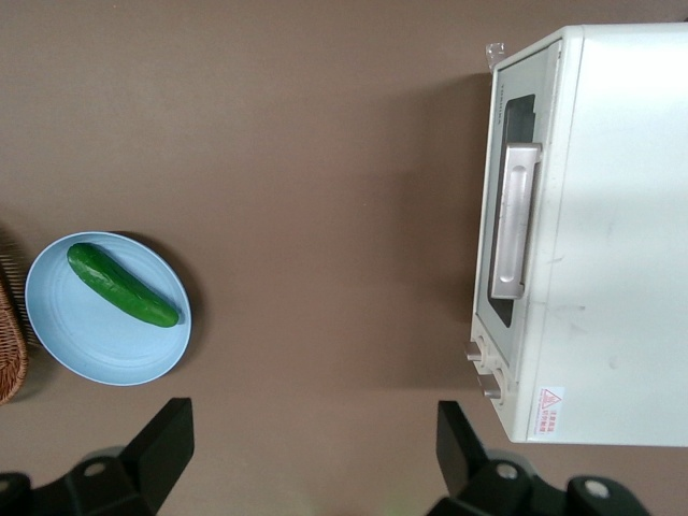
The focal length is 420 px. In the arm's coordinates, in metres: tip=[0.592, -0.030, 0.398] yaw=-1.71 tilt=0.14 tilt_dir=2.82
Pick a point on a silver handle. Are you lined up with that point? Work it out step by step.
Silver handle: pixel (521, 158)
Spot straight below the gripper: (350, 218)
Gap right in the picture ≈ 0.145 m
Gap up in the picture ≈ 0.080 m
Picture right, in the arm's axes = (cos(yaw), sin(yaw)) = (cos(-1.71), sin(-1.71)) = (-0.139, -0.990)
Picture up, in the arm's axes = (-sin(yaw), cos(yaw)) = (0.990, -0.139)
Move = gap right × picture right + gap up × picture up = 0.145 × (-0.139, -0.990) + 0.080 × (0.990, -0.139) = (0.059, -0.155) m
Goal = tip + move = (0.592, -0.030) + (0.059, -0.155) = (0.651, -0.185) m
Distance to move = √(0.059² + (-0.155)²) = 0.166 m
Lined up (within 0.02 m)? 0.166 ≥ 0.02, so no
